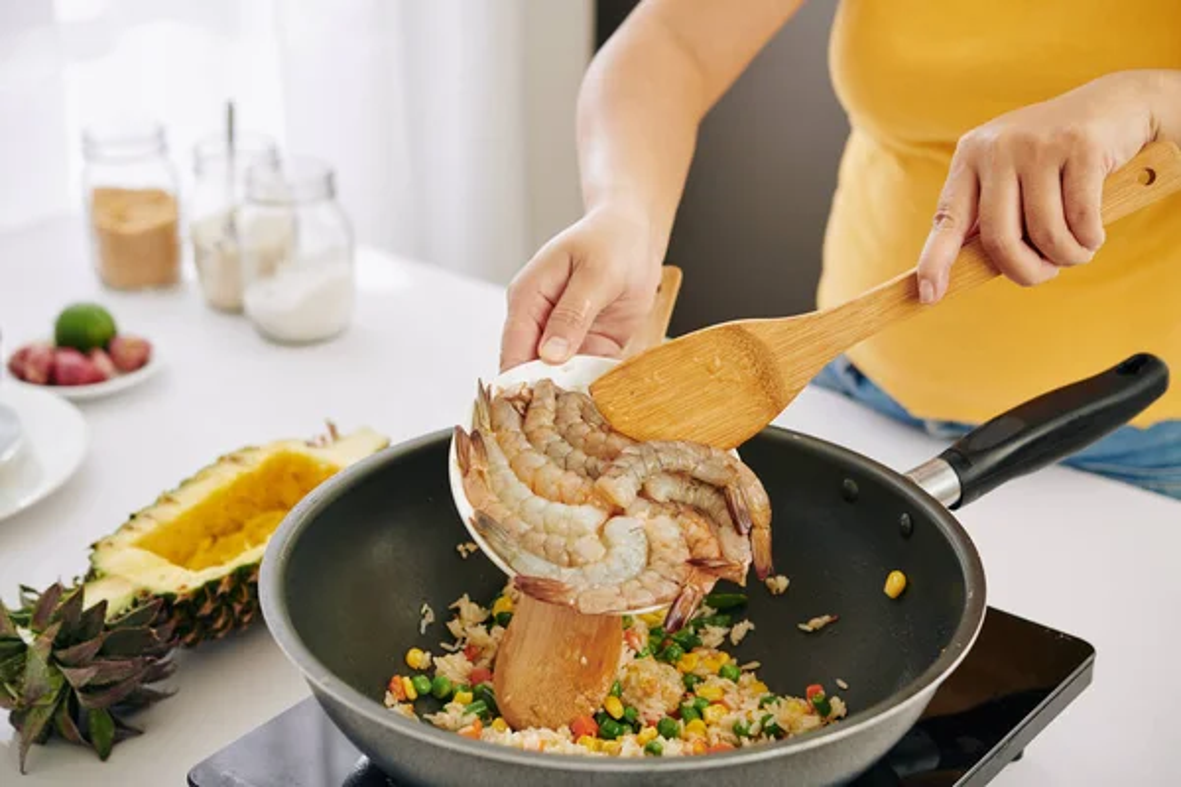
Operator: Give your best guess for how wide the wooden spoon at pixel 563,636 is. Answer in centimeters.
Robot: Looks like 5.4 cm.
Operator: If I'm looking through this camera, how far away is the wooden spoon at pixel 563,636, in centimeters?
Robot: About 100.9 cm.
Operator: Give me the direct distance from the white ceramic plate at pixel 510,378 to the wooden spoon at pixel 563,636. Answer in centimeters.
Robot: About 13.9 cm.
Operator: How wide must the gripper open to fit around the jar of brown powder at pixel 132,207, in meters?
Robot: About 0.068 m across.
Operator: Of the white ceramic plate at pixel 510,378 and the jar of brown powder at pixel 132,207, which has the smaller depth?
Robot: That would be the white ceramic plate.
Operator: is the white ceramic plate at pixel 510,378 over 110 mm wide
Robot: Yes
